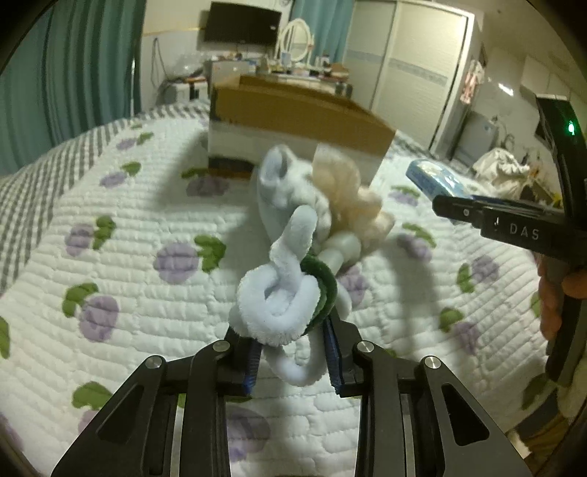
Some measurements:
(1) what depth is the spot at (268, 340) at
Use centimeters. Round it. Return JSON.
Solution: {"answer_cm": 7}
(2) In the actual world, the spot at (383, 377) is how far from the spot at (240, 403)? Use centimeters. Round it. Return JSON.
Solution: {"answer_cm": 10}
(3) Can you tell how far the spot at (383, 377) is from the camera? Use centimeters. Round it. Return JSON.
Solution: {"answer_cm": 6}
(4) Range to the spot at (194, 272)? Use centimeters. Round it. Return JSON.
Solution: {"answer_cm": 18}
(5) Which is the more distant of the spot at (186, 323) and the spot at (377, 235)? Return JSON.
Solution: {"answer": "spot at (377, 235)"}
